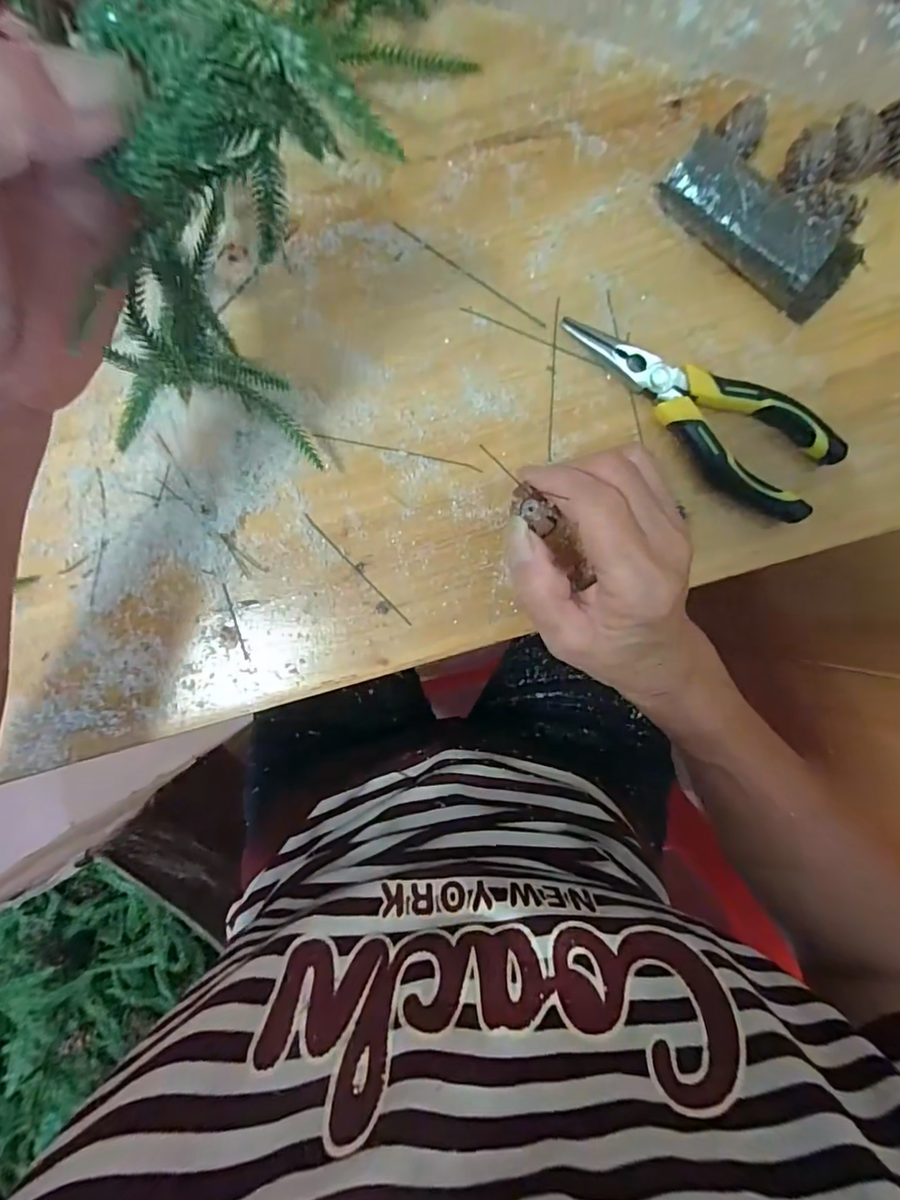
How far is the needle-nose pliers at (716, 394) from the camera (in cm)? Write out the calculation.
Edge pixels: (563, 317), (823, 465)
Real size across the line of sight ~ 16.1 cm
Size in the image = sqrt((823 - 563)**2 + (465 - 317)**2) = 299 px
Focal length ~ 520 px
Depth = focal length * real size / size in the image = 520 * 16.1 / 299 = 28.0 cm
